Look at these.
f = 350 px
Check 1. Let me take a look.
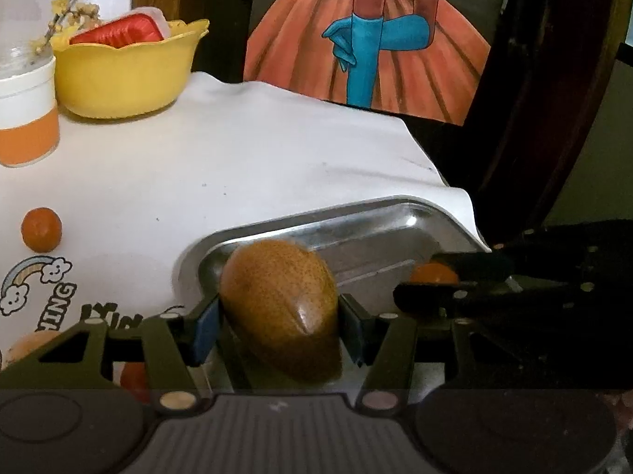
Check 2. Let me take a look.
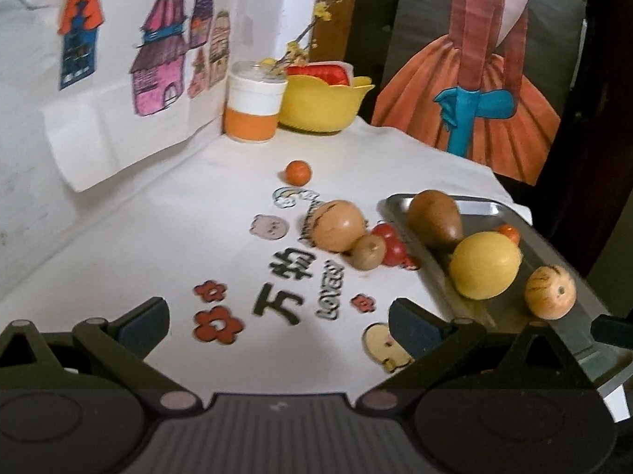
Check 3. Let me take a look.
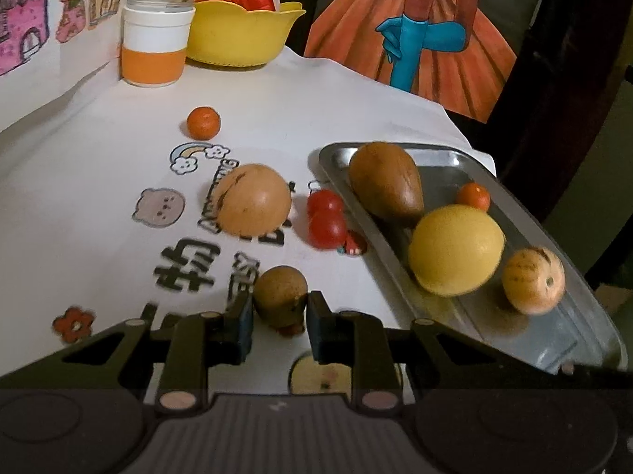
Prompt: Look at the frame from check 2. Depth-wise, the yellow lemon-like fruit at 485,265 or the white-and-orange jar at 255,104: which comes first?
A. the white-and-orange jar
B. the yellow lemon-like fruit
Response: B

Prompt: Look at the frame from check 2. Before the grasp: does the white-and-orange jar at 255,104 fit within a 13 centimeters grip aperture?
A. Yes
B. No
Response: A

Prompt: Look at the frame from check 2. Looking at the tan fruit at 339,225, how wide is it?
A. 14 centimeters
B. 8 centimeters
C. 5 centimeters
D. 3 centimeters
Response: C

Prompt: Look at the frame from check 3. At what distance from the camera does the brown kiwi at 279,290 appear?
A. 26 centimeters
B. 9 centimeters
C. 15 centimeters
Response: C

